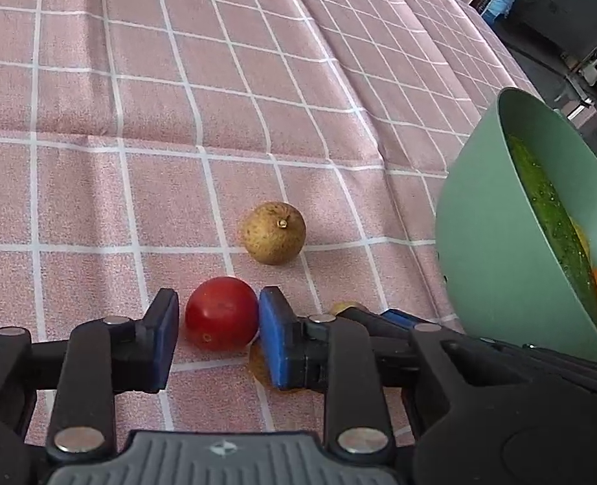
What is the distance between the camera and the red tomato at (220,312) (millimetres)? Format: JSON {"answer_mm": 144}
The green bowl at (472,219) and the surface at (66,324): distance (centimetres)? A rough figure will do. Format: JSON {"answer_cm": 18}
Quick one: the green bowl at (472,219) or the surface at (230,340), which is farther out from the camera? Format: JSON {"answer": "green bowl at (472,219)"}
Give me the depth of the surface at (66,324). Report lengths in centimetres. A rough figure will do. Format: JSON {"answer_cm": 15}
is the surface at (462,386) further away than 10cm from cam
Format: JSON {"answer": false}
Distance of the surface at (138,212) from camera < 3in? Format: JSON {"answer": false}
